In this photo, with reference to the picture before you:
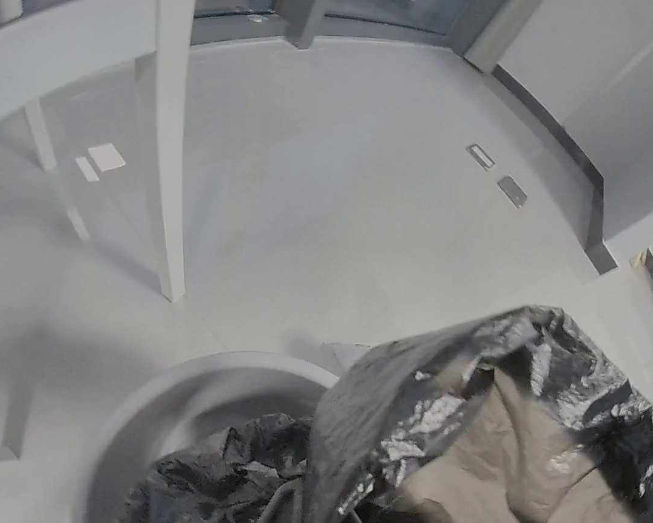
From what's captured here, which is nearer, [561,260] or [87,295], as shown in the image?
[87,295]

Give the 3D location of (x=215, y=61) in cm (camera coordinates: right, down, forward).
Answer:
(-29.7, -58.0, 80.8)

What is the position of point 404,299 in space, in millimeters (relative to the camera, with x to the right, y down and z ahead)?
(152, 71, 604)

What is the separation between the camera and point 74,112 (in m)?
0.544

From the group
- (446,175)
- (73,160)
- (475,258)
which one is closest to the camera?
(73,160)

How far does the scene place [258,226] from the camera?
559mm

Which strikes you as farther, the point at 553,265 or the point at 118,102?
the point at 553,265

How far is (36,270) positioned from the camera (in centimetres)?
36.6

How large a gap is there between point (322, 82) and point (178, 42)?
0.887 meters

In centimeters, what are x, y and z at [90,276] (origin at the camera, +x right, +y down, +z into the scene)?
(-35.2, 0.9, 39.8)

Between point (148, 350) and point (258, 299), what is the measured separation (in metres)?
0.184

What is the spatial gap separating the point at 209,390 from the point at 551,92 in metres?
2.674

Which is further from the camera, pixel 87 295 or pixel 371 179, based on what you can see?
pixel 371 179

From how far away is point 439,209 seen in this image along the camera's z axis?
80.8 cm

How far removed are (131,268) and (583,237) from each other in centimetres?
172.0

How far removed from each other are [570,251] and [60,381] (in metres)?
1.562

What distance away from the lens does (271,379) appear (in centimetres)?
21.0

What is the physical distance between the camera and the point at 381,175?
782mm

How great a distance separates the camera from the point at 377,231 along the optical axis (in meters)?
0.671

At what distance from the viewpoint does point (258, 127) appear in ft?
2.312

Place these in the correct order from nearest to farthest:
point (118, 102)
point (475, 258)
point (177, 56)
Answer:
1. point (177, 56)
2. point (118, 102)
3. point (475, 258)

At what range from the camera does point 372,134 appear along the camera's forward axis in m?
0.870

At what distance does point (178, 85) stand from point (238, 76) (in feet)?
2.421
